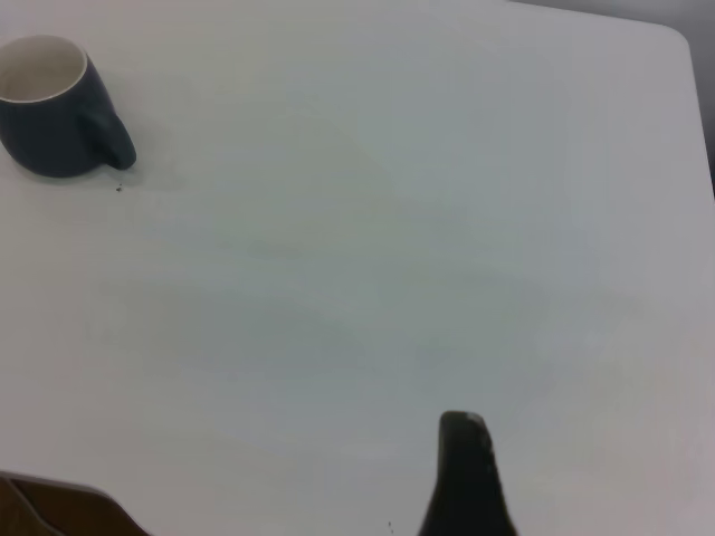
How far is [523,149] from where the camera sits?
2.056 feet

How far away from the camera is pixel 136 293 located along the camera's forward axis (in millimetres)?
528

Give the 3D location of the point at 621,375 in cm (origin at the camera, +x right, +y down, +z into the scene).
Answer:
(20.3, 7.7, 51.4)

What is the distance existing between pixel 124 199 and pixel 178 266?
8.3 cm

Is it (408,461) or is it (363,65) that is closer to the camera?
(408,461)

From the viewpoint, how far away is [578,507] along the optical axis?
1.514ft

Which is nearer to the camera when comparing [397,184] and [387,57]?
[397,184]

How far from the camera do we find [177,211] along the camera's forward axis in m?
0.571

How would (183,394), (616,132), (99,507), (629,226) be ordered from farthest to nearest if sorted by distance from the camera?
1. (616,132)
2. (629,226)
3. (183,394)
4. (99,507)

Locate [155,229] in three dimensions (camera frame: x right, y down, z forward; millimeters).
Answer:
(-161, -36, 560)

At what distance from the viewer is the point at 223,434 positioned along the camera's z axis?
47.4 centimetres

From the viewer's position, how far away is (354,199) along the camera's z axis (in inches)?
23.14

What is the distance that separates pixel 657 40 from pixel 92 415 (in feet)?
2.136

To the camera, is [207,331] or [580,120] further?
[580,120]

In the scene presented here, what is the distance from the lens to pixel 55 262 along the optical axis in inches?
21.22

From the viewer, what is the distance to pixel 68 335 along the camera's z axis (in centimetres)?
50.7

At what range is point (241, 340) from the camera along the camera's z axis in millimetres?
513

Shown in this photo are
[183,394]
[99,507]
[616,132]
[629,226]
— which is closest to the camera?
[99,507]

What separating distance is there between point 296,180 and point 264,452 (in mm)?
241

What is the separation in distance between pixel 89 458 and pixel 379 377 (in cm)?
20.6

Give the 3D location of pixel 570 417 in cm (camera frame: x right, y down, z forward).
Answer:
(15.8, 10.4, 49.4)

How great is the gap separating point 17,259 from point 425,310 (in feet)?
1.058

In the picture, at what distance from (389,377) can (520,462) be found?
0.354ft
